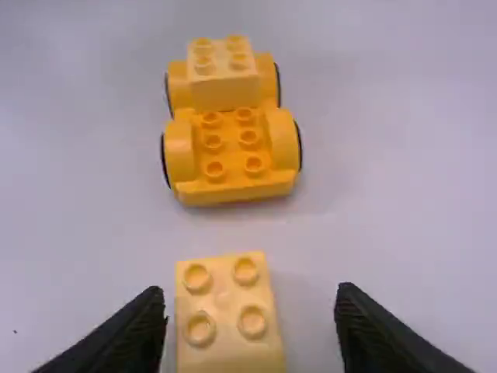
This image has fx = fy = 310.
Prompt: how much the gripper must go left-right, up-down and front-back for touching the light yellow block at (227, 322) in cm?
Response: 0.7 cm left, 0.3 cm down, 0.6 cm back.

